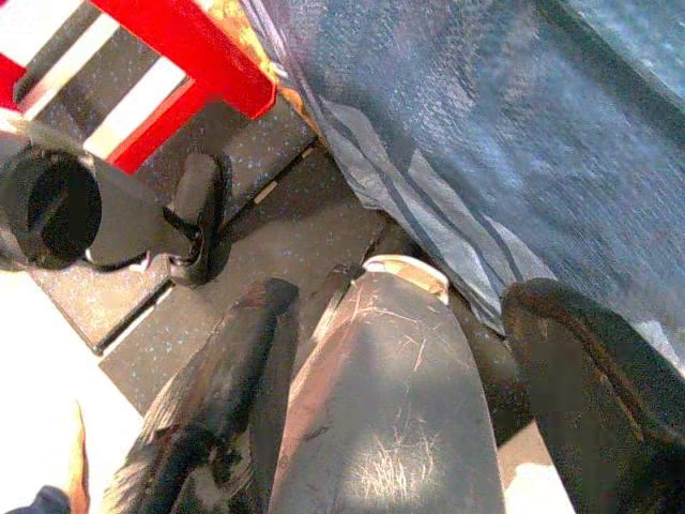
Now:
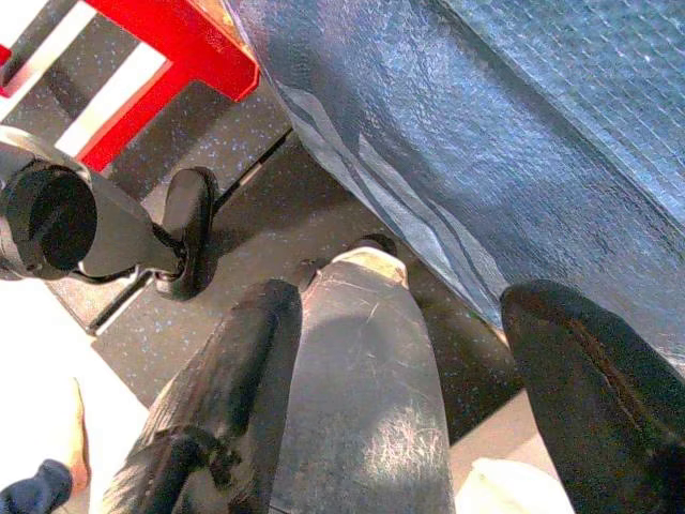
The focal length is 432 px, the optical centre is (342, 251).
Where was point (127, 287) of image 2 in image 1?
[138, 304]
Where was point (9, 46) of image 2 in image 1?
[24, 65]
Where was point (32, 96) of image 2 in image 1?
[46, 113]
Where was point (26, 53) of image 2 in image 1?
[41, 71]
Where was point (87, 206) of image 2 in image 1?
moved
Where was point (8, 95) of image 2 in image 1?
[21, 112]
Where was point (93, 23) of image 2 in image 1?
[111, 42]
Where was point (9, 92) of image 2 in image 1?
[22, 109]
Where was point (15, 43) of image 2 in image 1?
[30, 61]
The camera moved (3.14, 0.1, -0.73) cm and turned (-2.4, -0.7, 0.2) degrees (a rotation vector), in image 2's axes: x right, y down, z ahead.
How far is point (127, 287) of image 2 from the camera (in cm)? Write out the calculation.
In image 1: (138, 304)
Lens distortion: small
With the camera's turn undone = (138, 304) rotated by (2.4, 0.7, -0.2) degrees = (145, 286)
Disparity in x = 145 - 127 = 18 px
Pixels from centre = 145 - 342 = -197 px
Depth = (focal length * move right - pixels from centre * move ahead) / disparity = (432 * 3.14 - (-197) * (-0.73)) / 18 = (1356.48 - 143.81) / 18 = 1212.67 / 18 = 67.4 cm
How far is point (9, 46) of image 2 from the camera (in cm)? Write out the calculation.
In image 1: (24, 65)
Lens distortion: small
With the camera's turn undone = (24, 65) rotated by (2.4, 0.7, -0.2) degrees = (25, 46)
Disparity in x = 25 - 9 = 16 px
Pixels from centre = 25 - 342 = -317 px
Depth = (focal length * move right - pixels from centre * move ahead) / disparity = (432 * 3.14 - (-317) * (-0.73)) / 16 = (1356.48 - 231.41) / 16 = 1125.07 / 16 = 70.3 cm
